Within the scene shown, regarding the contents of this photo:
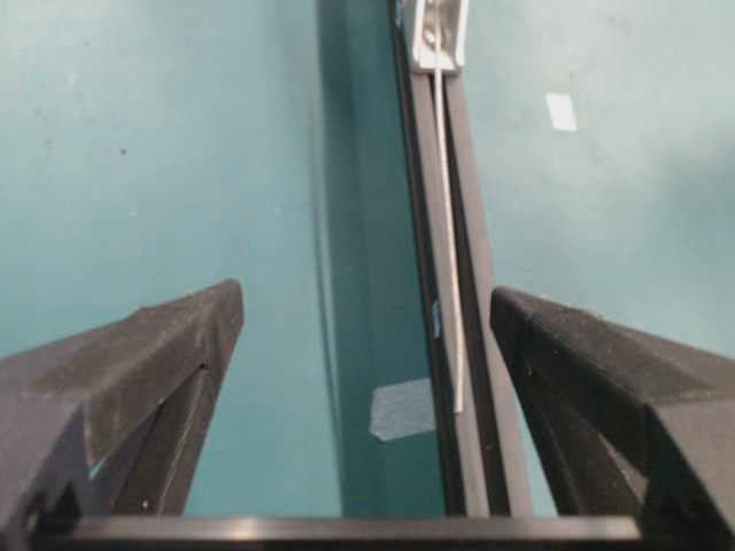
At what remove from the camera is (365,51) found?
31.3cm

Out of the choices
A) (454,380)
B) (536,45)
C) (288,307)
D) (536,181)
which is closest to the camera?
(454,380)

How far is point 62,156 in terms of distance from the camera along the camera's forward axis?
0.865 ft

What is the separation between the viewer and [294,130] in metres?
0.288

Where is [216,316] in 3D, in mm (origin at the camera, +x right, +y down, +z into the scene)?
(-30, 10, 159)

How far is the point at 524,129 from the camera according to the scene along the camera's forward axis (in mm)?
311

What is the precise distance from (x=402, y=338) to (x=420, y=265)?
0.095 feet

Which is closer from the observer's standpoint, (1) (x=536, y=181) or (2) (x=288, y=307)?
(2) (x=288, y=307)

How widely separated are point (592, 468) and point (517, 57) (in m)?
0.243

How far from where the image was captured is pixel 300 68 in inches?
11.90

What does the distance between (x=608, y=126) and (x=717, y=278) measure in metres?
0.079

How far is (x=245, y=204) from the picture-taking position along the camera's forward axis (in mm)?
270

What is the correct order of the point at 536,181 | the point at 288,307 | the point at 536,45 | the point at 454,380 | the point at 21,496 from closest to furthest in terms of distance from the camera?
the point at 21,496, the point at 454,380, the point at 288,307, the point at 536,181, the point at 536,45

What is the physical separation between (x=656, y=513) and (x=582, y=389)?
0.025 meters

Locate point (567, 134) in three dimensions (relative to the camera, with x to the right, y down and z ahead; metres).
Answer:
(0.092, -0.059, 0.314)

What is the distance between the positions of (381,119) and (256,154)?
0.055m

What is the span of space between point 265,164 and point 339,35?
0.249 ft

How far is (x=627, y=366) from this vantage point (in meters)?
0.105

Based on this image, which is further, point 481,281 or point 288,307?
point 288,307

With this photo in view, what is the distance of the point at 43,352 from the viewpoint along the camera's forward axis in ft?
0.387

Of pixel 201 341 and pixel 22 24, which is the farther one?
pixel 22 24

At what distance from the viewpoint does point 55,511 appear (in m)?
0.094

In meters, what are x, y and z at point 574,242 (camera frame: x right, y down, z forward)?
(0.087, -0.011, 0.290)
